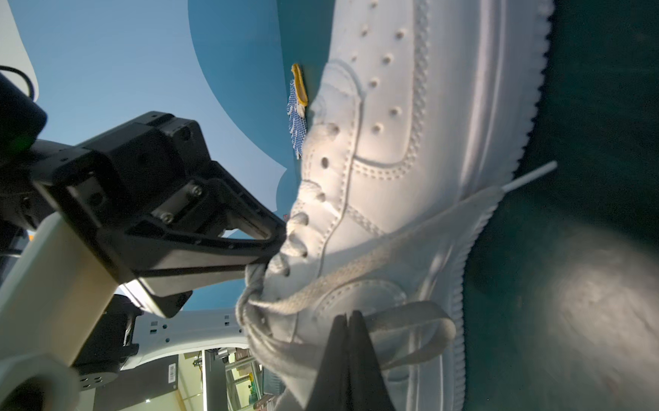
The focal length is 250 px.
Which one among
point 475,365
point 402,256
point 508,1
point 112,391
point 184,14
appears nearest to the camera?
point 508,1

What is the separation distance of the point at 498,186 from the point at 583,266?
3.4 centimetres

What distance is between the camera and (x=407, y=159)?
0.078 meters

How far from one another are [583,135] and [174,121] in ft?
0.607

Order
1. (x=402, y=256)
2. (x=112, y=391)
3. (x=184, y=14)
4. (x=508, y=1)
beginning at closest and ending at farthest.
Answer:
(x=508, y=1)
(x=402, y=256)
(x=184, y=14)
(x=112, y=391)

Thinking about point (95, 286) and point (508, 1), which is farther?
point (95, 286)

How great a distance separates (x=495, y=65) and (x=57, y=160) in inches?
7.03

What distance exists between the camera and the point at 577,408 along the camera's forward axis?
0.092 metres

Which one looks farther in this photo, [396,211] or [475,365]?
[475,365]

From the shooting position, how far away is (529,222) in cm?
9.3

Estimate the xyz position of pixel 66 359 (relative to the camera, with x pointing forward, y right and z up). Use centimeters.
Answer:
(14.1, -12.9, -7.0)

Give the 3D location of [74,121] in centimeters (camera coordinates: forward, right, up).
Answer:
(60.3, -58.1, 18.2)

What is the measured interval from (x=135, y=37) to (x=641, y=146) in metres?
0.792

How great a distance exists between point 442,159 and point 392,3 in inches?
1.77

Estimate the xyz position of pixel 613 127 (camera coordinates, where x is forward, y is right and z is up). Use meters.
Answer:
(0.064, 0.079, 0.020)

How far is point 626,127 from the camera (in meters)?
0.062

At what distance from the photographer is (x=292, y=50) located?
47.4cm

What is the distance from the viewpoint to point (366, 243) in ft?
0.309

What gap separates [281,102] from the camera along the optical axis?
673 mm

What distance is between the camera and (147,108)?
622 mm

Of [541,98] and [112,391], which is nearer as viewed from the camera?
[541,98]

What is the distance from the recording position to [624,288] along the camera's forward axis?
2.79 inches

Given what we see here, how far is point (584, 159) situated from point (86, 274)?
0.706 feet
